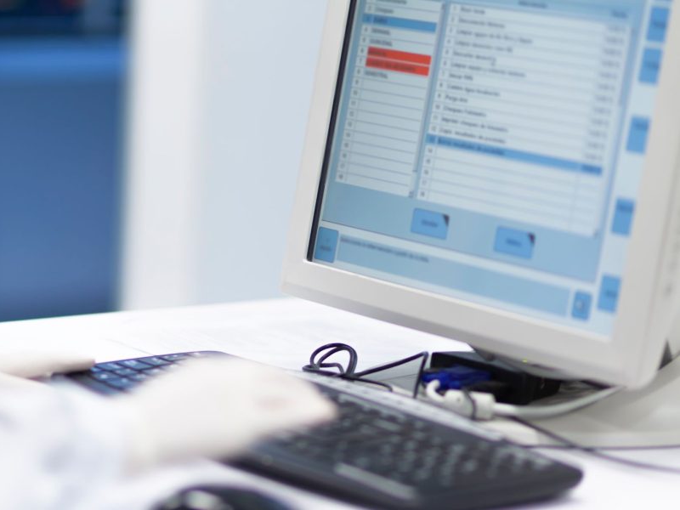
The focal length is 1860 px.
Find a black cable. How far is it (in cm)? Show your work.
Pixel: (353, 364)
Endpoints: (310, 360), (423, 372)
Size in pixels = √((423 − 310)² + (372 − 360)²) = 114 px
Real size ≈ 11.0 cm
Distance = focal length × real size ÷ size in pixels = 1860 × 11.0 ÷ 114 = 179.5 cm
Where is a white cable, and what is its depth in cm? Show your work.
Pixel: (494, 408)
Endpoints: (428, 399), (618, 391)
Size in pixels = √((618 − 428)² + (399 − 391)²) = 190 px
Real size ≈ 16.7 cm
Distance = focal length × real size ÷ size in pixels = 1860 × 16.7 ÷ 190 = 163.5 cm
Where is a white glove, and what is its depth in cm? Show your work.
Pixel: (216, 411)
Endpoints: (128, 427), (319, 393)
Size in pixels = √((319 − 128)² + (427 − 393)²) = 194 px
Real size ≈ 14.5 cm
Distance = focal length × real size ÷ size in pixels = 1860 × 14.5 ÷ 194 = 139.0 cm
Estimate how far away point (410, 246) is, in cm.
171.8
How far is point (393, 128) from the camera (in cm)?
173.8
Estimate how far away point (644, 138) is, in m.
1.558
